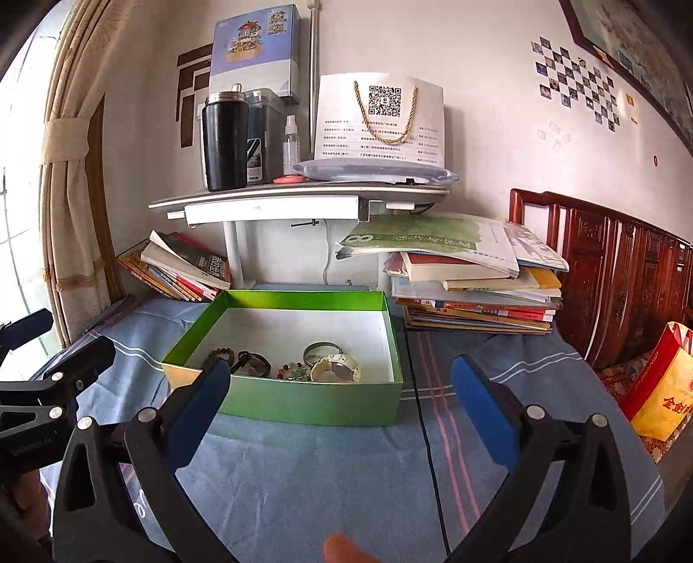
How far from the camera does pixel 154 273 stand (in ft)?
1.69

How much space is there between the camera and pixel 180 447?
59 mm

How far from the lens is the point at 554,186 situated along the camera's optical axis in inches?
20.40

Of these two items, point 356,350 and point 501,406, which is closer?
point 501,406

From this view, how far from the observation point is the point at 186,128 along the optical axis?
1.723 feet

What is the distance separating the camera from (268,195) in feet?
1.04

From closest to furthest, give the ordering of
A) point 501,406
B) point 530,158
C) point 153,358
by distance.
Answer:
point 501,406 < point 153,358 < point 530,158

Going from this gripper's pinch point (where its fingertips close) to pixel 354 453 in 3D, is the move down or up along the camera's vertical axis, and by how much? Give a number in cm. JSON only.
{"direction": "down", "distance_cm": 14.3}

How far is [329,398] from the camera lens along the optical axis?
9.80 inches

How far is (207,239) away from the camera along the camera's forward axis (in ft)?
2.11

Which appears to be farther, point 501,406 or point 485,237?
point 485,237

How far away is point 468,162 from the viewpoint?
0.53 meters

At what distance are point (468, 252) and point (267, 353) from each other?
324 mm

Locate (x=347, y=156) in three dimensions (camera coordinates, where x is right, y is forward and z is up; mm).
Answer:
(8, 442, 225)

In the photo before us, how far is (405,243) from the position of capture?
35.6cm

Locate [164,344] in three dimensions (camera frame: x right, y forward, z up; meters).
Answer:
(-0.322, 0.394, -0.113)

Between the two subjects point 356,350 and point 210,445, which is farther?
point 356,350

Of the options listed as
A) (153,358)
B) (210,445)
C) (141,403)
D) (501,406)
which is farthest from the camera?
(153,358)

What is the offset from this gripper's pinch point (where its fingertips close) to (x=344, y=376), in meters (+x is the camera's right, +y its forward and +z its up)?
(0.002, 0.200, -0.085)

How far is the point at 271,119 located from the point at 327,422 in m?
0.48

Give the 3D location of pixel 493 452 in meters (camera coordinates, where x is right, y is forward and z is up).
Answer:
(0.049, 0.063, -0.056)

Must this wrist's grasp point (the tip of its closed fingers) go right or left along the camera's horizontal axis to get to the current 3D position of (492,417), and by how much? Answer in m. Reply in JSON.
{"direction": "right", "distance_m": 0.048}

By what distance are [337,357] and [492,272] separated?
259 millimetres

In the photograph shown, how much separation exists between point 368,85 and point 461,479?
1.881 feet

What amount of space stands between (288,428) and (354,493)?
10.9 cm

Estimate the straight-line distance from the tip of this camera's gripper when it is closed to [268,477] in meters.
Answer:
0.19

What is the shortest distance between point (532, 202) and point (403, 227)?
41.7 cm
